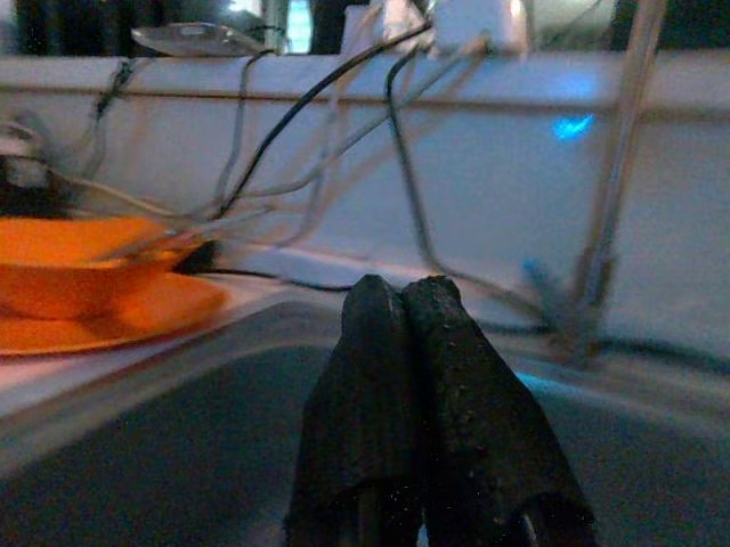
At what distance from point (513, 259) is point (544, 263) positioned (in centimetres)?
2.5

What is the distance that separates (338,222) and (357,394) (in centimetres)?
41.2

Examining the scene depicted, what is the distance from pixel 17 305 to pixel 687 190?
489 millimetres

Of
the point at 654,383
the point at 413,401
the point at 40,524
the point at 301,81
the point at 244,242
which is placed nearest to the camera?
the point at 413,401

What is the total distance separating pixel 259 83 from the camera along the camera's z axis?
0.457 meters

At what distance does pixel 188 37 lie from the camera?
0.440 meters

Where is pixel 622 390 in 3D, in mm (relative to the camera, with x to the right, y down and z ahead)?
(178, 85, 314)

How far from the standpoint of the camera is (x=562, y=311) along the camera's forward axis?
31.5 centimetres

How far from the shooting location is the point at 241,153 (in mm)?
487

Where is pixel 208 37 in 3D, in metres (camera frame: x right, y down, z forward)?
(-0.147, -0.218, 0.432)

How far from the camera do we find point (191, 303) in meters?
0.366

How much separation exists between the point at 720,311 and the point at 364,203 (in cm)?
30.6

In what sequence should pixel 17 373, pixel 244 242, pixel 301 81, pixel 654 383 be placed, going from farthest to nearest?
pixel 244 242 → pixel 301 81 → pixel 654 383 → pixel 17 373

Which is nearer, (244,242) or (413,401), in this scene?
(413,401)

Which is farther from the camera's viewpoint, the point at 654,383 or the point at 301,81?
the point at 301,81

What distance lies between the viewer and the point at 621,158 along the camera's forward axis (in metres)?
0.312

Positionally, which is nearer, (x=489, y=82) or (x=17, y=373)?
(x=17, y=373)

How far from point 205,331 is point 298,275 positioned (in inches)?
5.96

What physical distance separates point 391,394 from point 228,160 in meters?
0.479

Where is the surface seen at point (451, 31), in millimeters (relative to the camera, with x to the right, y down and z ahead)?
(69, -187, 360)

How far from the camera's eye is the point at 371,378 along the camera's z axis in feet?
0.206

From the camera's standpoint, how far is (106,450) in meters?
0.238

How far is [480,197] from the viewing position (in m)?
0.398
